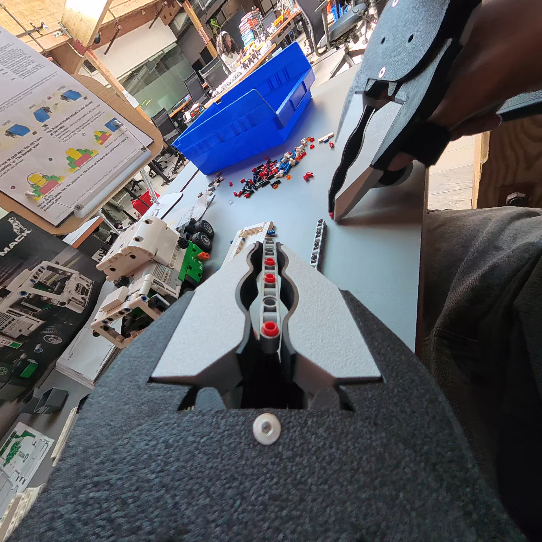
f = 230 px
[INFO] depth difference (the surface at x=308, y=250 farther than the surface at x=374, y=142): 5.8 cm
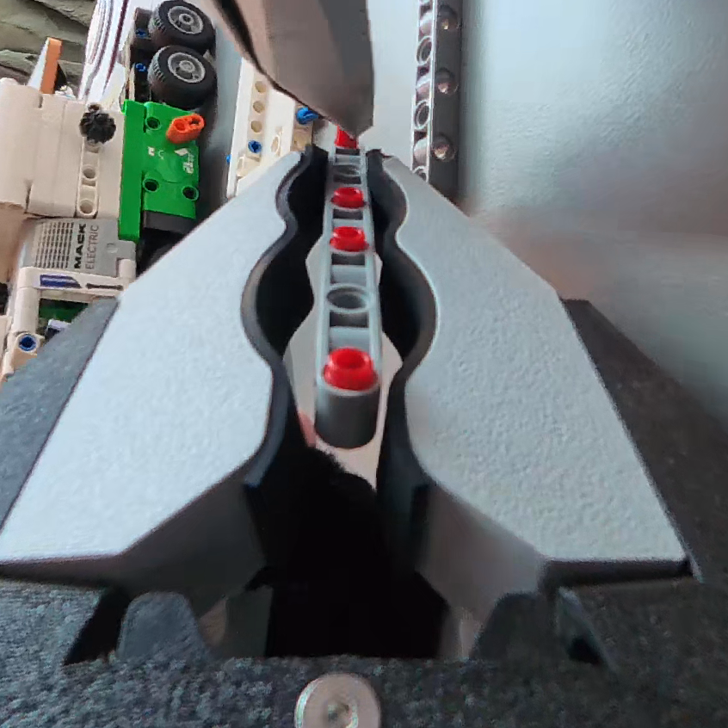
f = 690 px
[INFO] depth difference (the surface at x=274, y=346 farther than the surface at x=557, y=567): 2.9 cm
